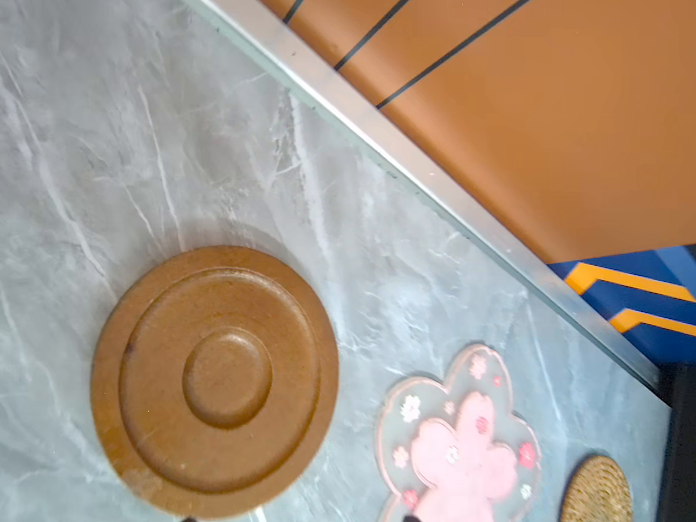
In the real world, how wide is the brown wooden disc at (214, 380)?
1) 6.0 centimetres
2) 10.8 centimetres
2
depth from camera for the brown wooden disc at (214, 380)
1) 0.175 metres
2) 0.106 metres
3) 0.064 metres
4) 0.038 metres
1
